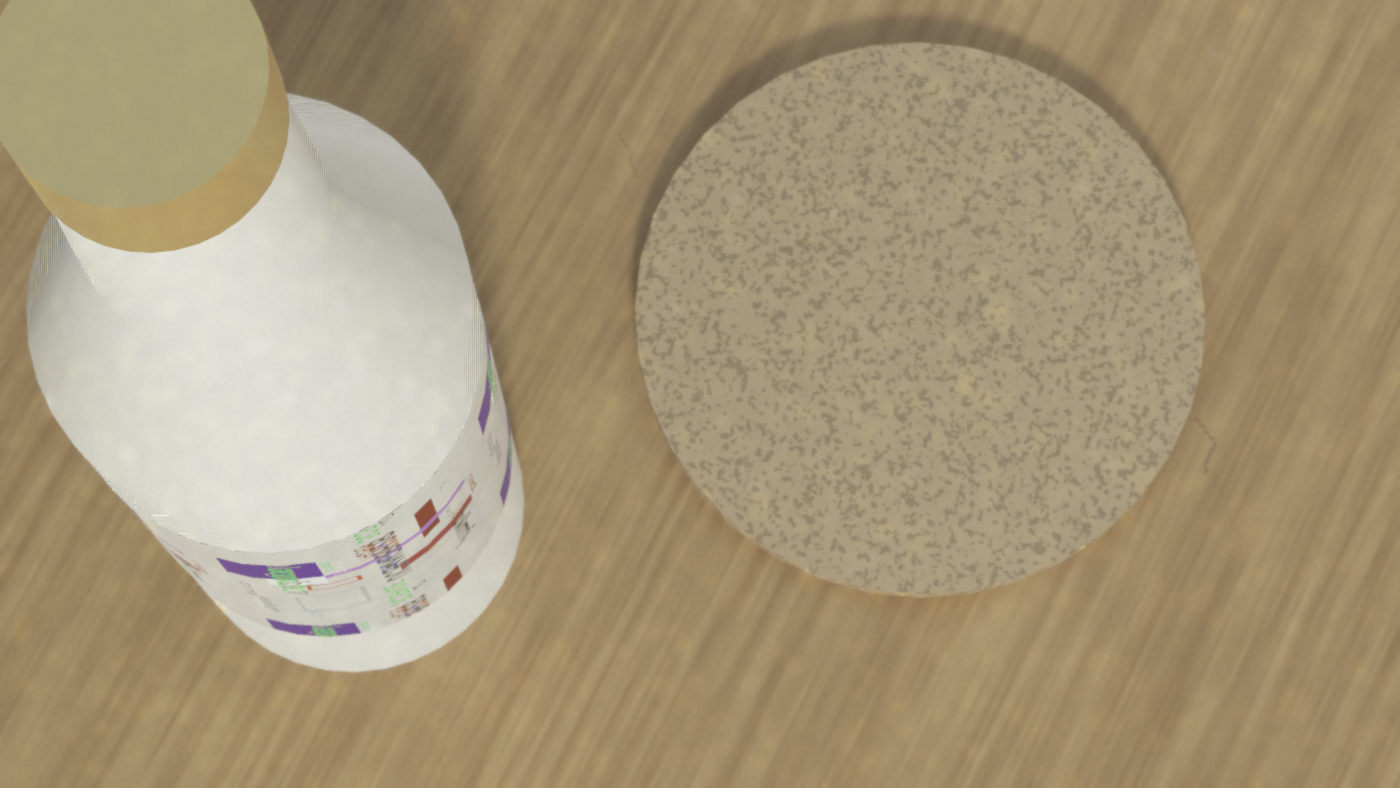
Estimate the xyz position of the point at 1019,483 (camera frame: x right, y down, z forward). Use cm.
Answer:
(5.7, 1.6, 54.6)

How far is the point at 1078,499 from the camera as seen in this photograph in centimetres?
54.5

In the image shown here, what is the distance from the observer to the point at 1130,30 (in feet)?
1.870

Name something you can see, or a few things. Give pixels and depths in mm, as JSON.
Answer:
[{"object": "bottle", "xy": [259, 329], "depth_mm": 372}]

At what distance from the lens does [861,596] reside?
545 millimetres

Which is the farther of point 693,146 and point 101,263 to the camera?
point 693,146

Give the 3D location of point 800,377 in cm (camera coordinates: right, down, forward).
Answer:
(1.8, -0.3, 55.0)

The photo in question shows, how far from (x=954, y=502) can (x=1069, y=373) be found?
3.2cm

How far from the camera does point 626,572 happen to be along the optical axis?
54.6 cm

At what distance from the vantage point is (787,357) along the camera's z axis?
1.807 ft

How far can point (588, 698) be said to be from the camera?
0.540m

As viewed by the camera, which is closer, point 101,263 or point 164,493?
point 101,263

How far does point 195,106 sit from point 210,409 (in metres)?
0.070

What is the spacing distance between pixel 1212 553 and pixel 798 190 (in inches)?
3.89

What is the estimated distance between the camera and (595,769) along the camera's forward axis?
0.538 metres

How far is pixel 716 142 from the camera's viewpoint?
0.560m

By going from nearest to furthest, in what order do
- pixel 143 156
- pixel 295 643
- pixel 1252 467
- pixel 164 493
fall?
pixel 143 156, pixel 164 493, pixel 295 643, pixel 1252 467

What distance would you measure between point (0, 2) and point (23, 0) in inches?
9.98
